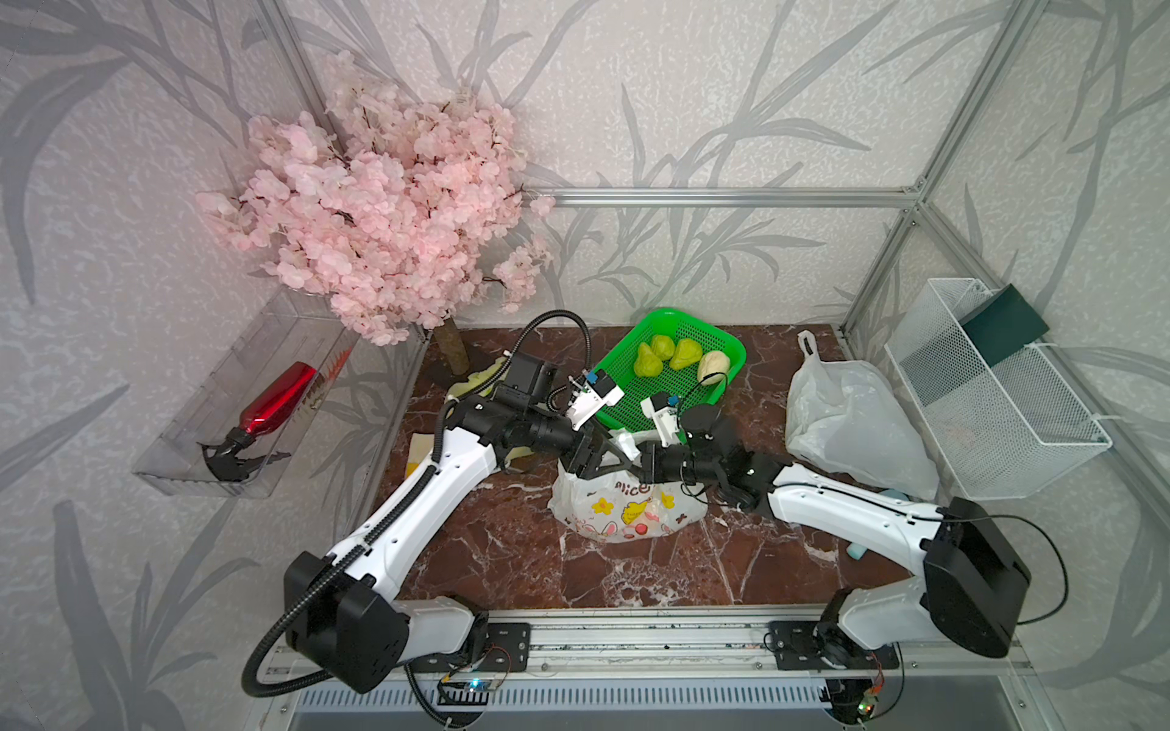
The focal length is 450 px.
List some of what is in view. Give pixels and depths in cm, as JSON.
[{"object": "green pear with stem", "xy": [646, 365], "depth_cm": 107.1}, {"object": "pink cherry blossom tree", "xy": [399, 213], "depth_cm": 73.2}, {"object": "red black hair brush", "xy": [225, 459], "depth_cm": 59.6}]
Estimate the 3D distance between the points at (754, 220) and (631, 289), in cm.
34.3
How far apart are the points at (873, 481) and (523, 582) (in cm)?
72.6
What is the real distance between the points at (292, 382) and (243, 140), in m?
0.384
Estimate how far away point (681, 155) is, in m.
0.923
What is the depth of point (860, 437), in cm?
95.4
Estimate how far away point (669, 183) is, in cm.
96.9
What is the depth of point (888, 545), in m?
0.475
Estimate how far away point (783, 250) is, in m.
1.103
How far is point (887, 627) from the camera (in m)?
0.566
